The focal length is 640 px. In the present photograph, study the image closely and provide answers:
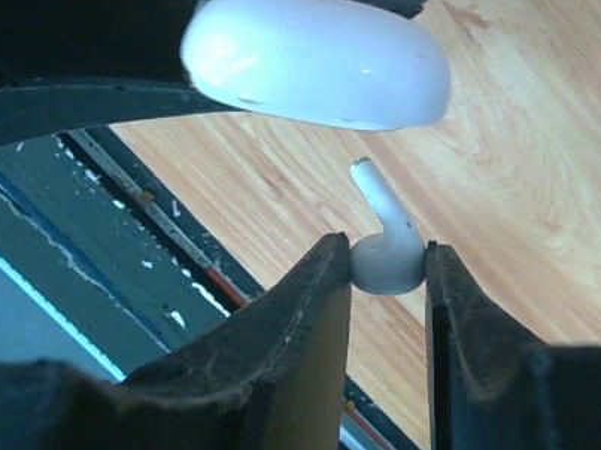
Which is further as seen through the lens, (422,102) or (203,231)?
(203,231)

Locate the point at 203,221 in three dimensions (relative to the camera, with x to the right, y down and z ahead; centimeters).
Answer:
(-5.5, -0.3, 39.7)

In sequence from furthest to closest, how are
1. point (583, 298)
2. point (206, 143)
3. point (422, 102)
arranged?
point (206, 143), point (583, 298), point (422, 102)

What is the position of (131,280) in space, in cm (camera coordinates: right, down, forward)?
(-10.8, 3.6, 44.9)

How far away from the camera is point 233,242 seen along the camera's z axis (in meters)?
0.40

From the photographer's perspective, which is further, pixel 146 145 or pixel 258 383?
pixel 146 145

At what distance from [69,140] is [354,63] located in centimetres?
33.7

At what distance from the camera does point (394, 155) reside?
0.32 meters

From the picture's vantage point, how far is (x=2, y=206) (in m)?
0.46

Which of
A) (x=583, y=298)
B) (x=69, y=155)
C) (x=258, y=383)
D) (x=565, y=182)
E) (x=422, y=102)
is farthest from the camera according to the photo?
(x=69, y=155)

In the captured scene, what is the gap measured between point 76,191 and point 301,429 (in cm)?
38.2

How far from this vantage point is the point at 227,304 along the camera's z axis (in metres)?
0.43

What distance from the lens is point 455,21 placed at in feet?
0.90

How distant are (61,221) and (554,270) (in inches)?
12.24

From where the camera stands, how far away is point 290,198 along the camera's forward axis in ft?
1.19

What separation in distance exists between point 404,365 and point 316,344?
1.048 ft

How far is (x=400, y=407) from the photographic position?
0.41 m

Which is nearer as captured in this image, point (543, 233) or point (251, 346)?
point (251, 346)

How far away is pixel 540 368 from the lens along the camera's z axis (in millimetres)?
33

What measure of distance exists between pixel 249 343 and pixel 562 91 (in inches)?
9.15

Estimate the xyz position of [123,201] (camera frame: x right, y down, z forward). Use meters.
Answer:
(-0.107, -0.015, 0.420)

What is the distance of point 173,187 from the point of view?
1.287 feet
